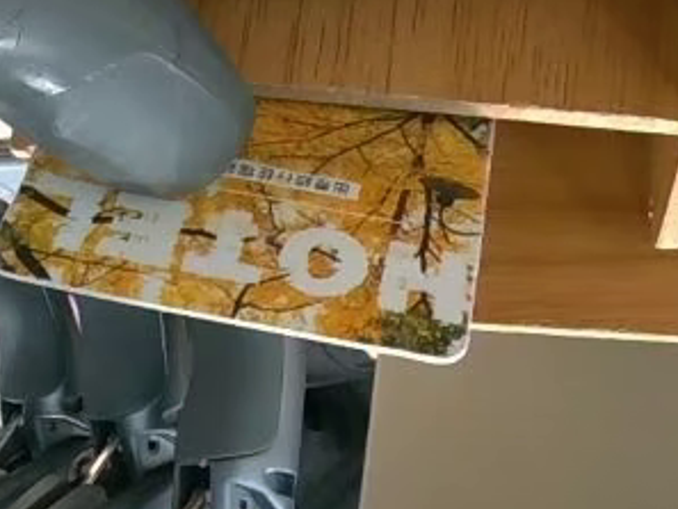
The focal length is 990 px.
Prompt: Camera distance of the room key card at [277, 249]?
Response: ~120 millimeters

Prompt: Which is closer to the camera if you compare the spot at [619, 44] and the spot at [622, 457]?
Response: the spot at [619, 44]

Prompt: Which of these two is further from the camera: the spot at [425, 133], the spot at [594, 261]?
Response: the spot at [594, 261]

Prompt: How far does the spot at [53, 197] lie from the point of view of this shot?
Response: ~126 millimeters

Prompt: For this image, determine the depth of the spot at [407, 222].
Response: ~124 millimeters

